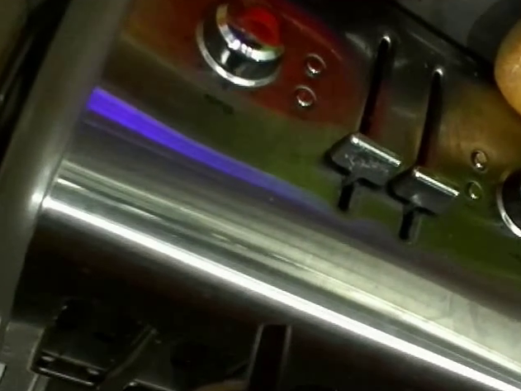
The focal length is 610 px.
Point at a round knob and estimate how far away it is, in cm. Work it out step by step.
Pixel: (240, 47)
Endpoints: (196, 41), (283, 49)
Span in the image = √((283 − 196)² + (49 − 41)²) = 87 px
Physical span ≈ 3.6 cm
Distance from the camera = focal length × physical span ÷ span in the image = 610 × 3.6 ÷ 87 = 25.2 cm
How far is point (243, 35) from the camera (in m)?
0.250
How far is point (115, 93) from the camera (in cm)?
23.4
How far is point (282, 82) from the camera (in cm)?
26.6
